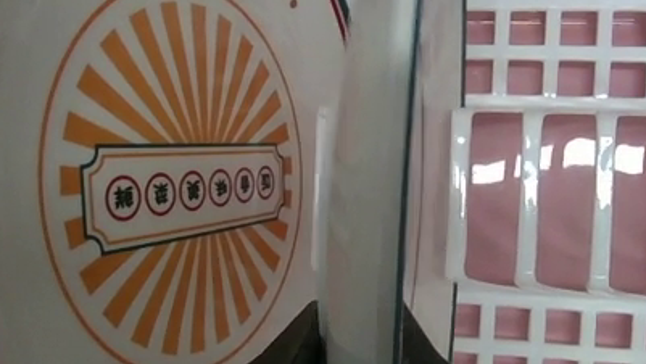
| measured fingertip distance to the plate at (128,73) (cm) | 8 |
